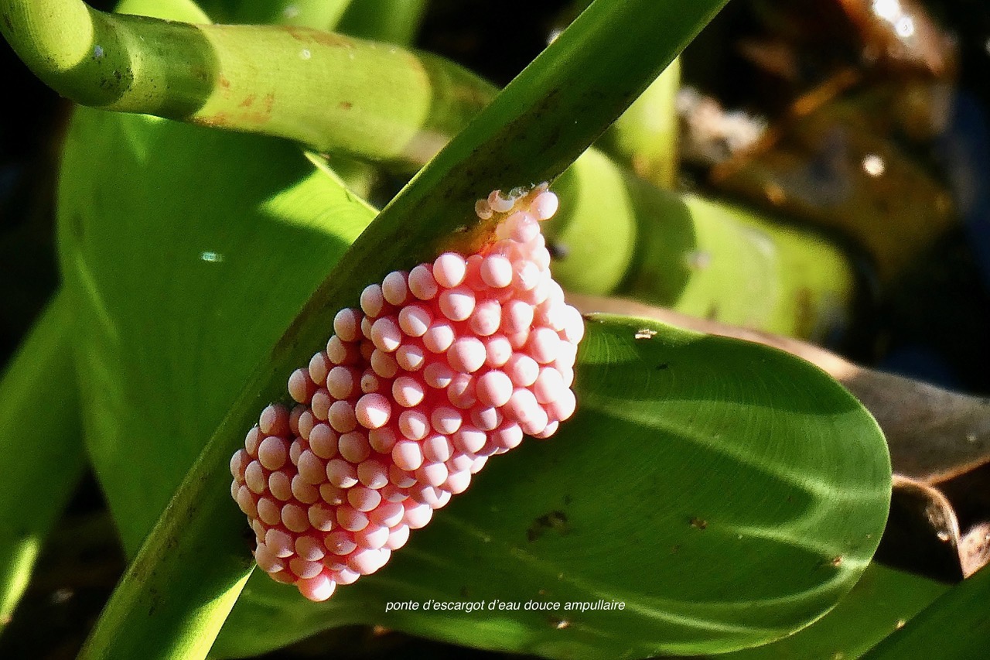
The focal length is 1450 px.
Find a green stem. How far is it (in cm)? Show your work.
Location: (696, 254)
Endpoints: (559, 212), (851, 301)
Size in the image = sqrt((851 - 559)^2 + (301 - 212)^2) = 305 px
Physical size: about 3.5 cm
Distance from the camera = focal length * physical size / size in the image = 1450 * 3.5 / 305 = 16.6 cm
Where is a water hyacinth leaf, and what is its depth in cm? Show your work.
Location: (639, 514)
Endpoints: (218, 642), (881, 439)
Size in the image = sqrt((881 - 218)^2 + (642 - 439)^2) = 693 px
Physical size: about 5.5 cm
Distance from the camera = focal length * physical size / size in the image = 1450 * 5.5 / 693 = 11.5 cm
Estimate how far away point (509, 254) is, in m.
0.098
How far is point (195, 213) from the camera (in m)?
0.125
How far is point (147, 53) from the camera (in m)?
0.102
